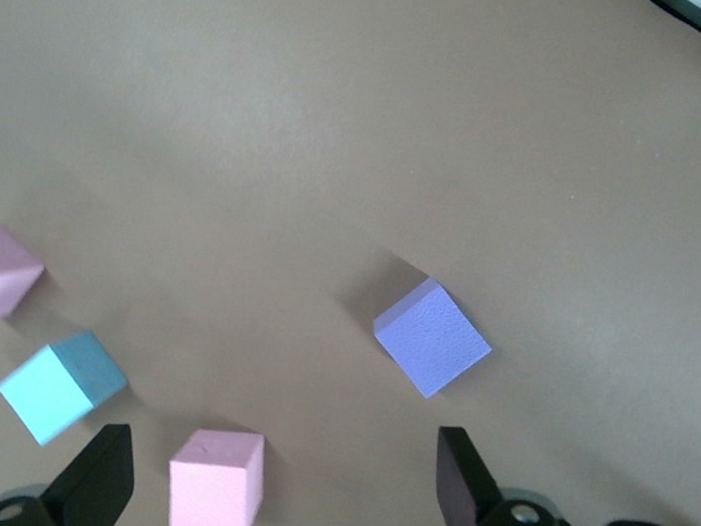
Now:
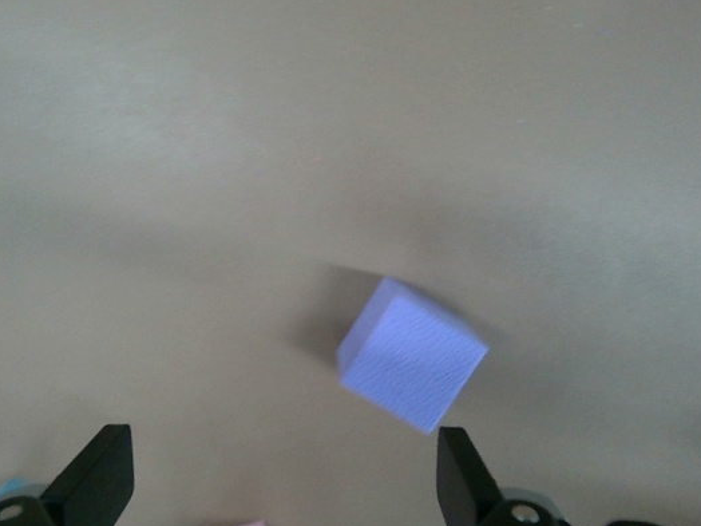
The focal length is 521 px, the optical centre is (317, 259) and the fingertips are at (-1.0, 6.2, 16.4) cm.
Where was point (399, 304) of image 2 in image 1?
[434, 298]
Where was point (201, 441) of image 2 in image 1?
[241, 355]
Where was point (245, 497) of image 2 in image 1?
[259, 411]
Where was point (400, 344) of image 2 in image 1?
[427, 323]
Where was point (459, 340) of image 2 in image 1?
[473, 335]
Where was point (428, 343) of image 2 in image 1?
[449, 329]
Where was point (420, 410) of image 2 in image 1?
[428, 377]
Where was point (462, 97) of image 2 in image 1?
[531, 163]
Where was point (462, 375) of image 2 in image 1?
[467, 361]
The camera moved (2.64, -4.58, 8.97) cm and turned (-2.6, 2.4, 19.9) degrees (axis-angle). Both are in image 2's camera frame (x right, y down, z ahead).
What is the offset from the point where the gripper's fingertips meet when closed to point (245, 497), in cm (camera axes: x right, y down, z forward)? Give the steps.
Match in image 1: (259, 411)
Lens distortion: small
Without the rotation = (259, 411) rotated by (2.6, -2.4, -19.9) degrees = (289, 401)
Disparity in y = 401 − 497 = -96 px
Pixels from centre = 401 − 259 = 142 px
Depth = (focal length × move down − pixels from centre × move ahead) ÷ disparity = (521 × (-4.58) − 142 × 8.97) ÷ (-96) = (-2386.18 − 1273.74) ÷ (-96) = -3659.92 ÷ (-96) = 38.1 cm
Right of the camera = (x − centre x) × depth ÷ focal length = (245 − 317) × 38.1 ÷ 521 = -5.3 cm
Down from the camera = (y − centre y) × depth ÷ focal length = (497 − 259) × 38.1 ÷ 521 = 17.4 cm
Offset = (right, down, depth) − fingertips = (-5.3, 17.4, 38.1) − (-1.0, 6.2, 16.4) = (-4.3, 11.2, 21.7) cm
Between the fingers? no
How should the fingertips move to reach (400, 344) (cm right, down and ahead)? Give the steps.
Match in image 1: (427, 323)
Lens distortion: small
Without the rotation = (427, 323) rotated by (2.6, -2.4, -19.9) degrees = (415, 262)
Disparity in y = 262 − 344 = -82 px
Pixels from centre = 262 − 259 = 3 px
Depth = (focal length × move down − pixels from centre × move ahead) ÷ disparity = (521 × (-4.58) − 3 × 8.97) ÷ (-82) = (-2386.18 − 26.91) ÷ (-82) = -2413.09 ÷ (-82) = 29.4 cm
Right of the camera = (x − centre x) × depth ÷ focal length = (400 − 317) × 29.4 ÷ 521 = 4.7 cm
Down from the camera = (y − centre y) × depth ÷ focal length = (344 − 259) × 29.4 ÷ 521 = 4.8 cm
Offset = (right, down, depth) − fingertips = (4.7, 4.8, 29.4) − (-1.0, 6.2, 16.4) = (5.7, -1.4, 13.0) cm
Between the fingers? no
